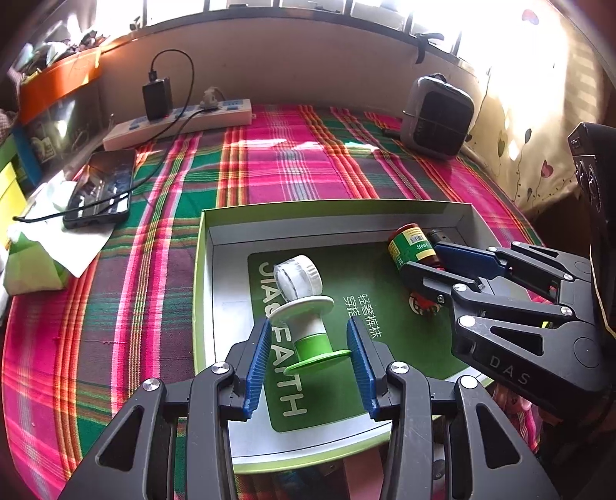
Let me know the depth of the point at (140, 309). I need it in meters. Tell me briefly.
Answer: The point at (140, 309) is at a depth of 0.128 meters.
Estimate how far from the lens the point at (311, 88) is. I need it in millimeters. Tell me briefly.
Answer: Looking through the camera, the point at (311, 88) is about 388 millimeters away.
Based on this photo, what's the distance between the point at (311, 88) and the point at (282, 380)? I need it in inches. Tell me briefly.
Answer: Measured point to point, the point at (311, 88) and the point at (282, 380) are 19.6 inches apart.
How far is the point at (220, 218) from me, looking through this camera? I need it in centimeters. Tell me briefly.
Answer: Seen from the camera, the point at (220, 218) lies at a depth of 14.7 centimeters.
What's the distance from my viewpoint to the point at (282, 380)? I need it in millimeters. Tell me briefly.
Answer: The point at (282, 380) sits 116 millimeters from the camera.
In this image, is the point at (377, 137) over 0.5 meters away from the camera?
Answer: No
